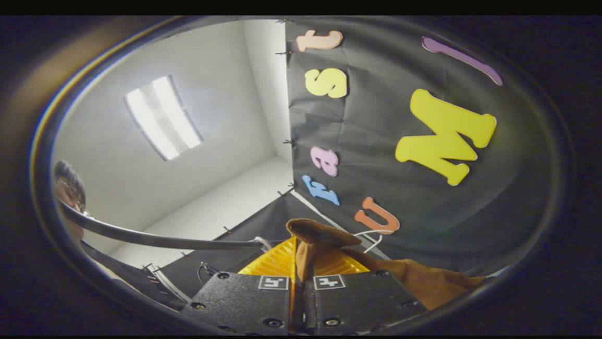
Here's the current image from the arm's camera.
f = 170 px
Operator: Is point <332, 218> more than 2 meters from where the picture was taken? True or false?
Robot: False
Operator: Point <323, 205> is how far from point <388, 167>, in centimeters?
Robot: Approximately 72 centimeters
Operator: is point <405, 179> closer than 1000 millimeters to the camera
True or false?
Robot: True
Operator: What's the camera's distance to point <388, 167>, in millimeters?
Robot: Approximately 634 millimeters
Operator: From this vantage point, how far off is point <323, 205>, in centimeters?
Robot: Approximately 124 centimeters
